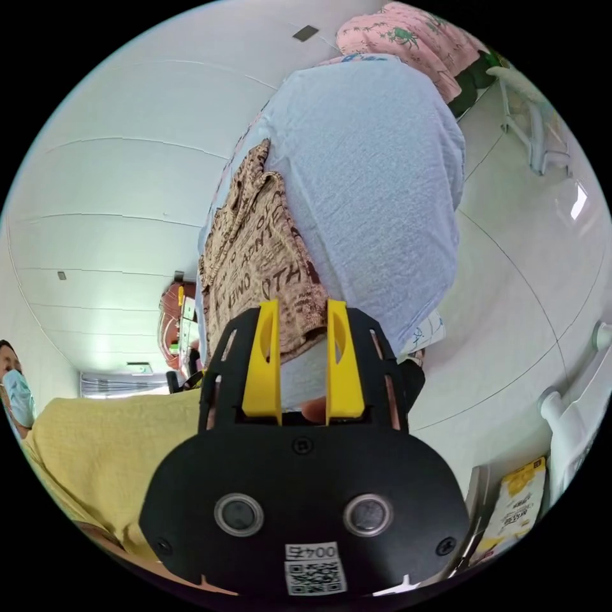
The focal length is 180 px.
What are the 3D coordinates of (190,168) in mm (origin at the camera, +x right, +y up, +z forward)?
(-743, 929, 790)

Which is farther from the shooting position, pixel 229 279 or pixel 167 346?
pixel 167 346

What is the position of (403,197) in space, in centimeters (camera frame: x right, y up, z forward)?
(10.1, 11.6, 14.3)

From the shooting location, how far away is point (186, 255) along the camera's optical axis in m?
1.30

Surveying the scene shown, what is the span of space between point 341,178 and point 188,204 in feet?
4.33

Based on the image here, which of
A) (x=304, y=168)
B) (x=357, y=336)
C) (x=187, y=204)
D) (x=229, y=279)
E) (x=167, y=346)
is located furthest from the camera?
(x=167, y=346)

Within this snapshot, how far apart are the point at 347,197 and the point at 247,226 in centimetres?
28.2

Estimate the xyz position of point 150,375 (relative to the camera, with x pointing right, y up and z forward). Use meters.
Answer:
(-2.794, -1.142, 2.372)

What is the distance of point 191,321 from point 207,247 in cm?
128.0

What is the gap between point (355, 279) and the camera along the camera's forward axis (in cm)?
19.0

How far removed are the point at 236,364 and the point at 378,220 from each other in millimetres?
187

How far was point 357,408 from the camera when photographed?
0.06 m

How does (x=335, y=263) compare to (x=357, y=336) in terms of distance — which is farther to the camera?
(x=335, y=263)

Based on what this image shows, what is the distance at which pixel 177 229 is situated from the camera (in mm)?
1091

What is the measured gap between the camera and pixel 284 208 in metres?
0.26

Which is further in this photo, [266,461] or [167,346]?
[167,346]

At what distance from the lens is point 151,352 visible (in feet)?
6.76

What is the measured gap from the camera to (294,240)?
0.772 feet

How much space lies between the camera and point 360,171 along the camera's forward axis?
0.574ft

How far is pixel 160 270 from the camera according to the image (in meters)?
1.27

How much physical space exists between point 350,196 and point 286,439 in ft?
0.79

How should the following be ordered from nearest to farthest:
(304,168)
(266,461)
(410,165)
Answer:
(266,461) < (410,165) < (304,168)

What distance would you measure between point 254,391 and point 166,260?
1.73 meters
